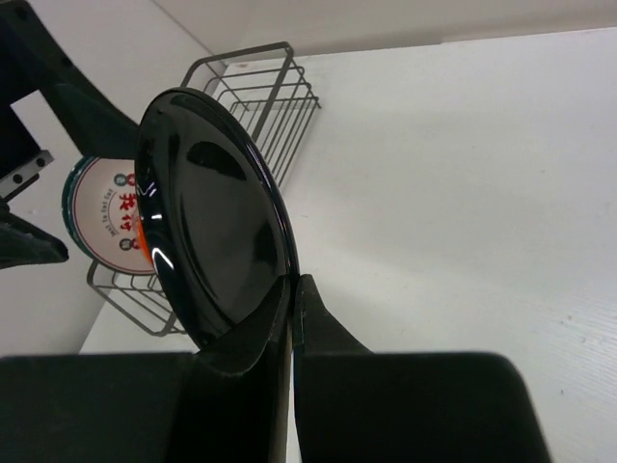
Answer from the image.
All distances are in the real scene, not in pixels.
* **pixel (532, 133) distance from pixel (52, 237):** 40.9 cm
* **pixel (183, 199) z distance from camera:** 18.7 cm
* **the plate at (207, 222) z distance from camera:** 18.5 cm
